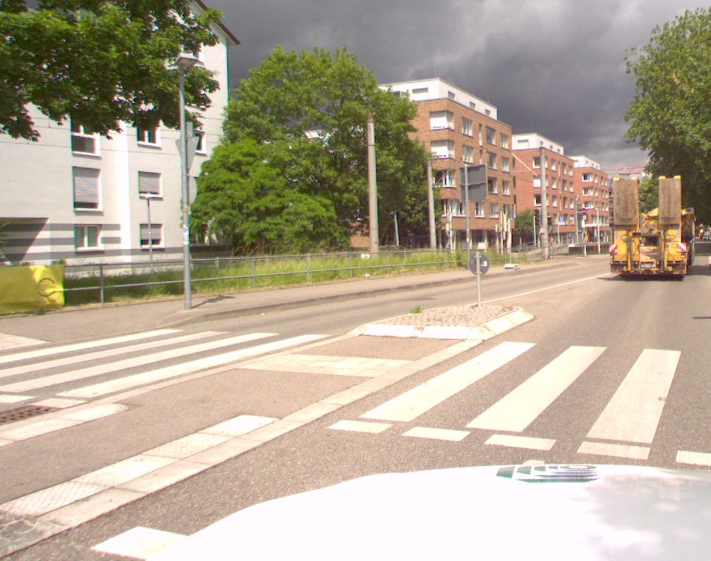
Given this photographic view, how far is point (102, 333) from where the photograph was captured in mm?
12323

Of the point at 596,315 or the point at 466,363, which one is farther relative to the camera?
the point at 596,315

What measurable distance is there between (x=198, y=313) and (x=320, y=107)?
25.7m

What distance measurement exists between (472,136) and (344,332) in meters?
54.8

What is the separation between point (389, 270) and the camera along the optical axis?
2406 centimetres

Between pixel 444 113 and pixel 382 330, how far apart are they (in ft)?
167

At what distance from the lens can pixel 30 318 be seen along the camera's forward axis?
14008 mm

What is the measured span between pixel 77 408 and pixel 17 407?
2.69 feet

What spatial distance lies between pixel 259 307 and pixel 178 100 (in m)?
7.16

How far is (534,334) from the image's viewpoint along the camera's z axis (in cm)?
934

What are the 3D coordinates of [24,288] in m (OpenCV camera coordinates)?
(-5.99, 0.06, 14.29)

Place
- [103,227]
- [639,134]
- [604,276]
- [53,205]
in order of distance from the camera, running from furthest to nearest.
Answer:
[639,134]
[103,227]
[53,205]
[604,276]

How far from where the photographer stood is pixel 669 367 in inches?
259

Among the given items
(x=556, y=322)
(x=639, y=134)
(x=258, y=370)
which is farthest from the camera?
(x=639, y=134)

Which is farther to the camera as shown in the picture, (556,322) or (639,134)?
(639,134)

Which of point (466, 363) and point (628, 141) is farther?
point (628, 141)

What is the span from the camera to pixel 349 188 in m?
38.4

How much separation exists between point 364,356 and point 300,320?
451 cm

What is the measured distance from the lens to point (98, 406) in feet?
23.3

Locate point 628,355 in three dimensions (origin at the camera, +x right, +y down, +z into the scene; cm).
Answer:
(344, 98, 729)

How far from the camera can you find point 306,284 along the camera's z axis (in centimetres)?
1994

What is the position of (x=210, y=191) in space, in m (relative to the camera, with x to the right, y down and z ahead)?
(-7.00, -4.68, 35.61)

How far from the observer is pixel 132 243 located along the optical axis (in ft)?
118
